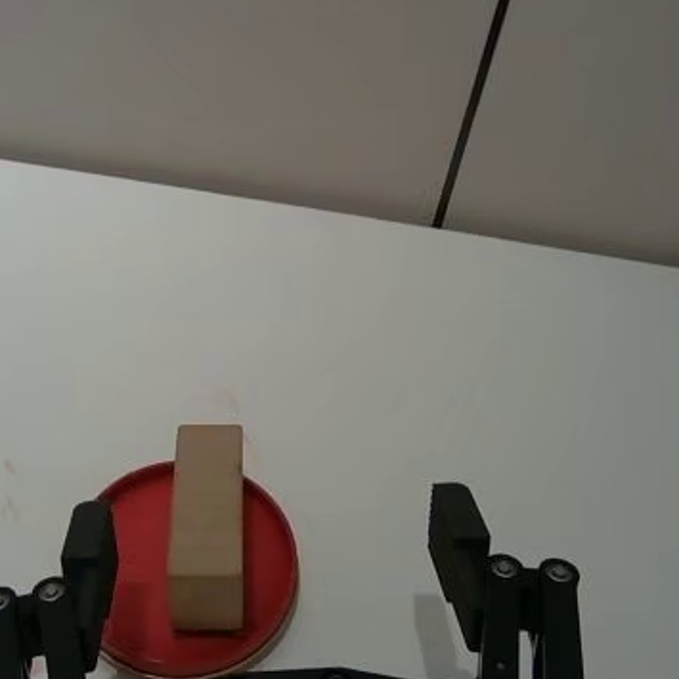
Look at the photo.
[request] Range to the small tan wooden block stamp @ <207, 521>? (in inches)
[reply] The estimated depth of the small tan wooden block stamp @ <207, 521> from the camera is 7.4in.
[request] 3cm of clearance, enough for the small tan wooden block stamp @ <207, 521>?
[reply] Yes.
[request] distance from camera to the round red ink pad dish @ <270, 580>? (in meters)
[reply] The round red ink pad dish @ <270, 580> lies at roughly 0.204m from the camera.
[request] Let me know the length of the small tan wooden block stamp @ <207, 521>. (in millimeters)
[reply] The real-world length of the small tan wooden block stamp @ <207, 521> comes to approximately 52mm.
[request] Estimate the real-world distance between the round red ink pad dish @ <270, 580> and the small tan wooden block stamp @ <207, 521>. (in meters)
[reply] The direct distance between the round red ink pad dish @ <270, 580> and the small tan wooden block stamp @ <207, 521> works out to 0.032m.
